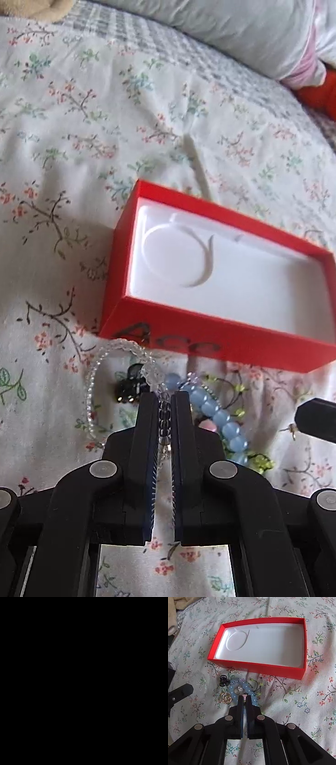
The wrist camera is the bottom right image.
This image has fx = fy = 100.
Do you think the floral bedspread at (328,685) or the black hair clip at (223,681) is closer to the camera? floral bedspread
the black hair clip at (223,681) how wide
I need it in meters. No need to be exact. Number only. 0.02
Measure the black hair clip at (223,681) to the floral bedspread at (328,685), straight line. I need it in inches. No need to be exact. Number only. 8
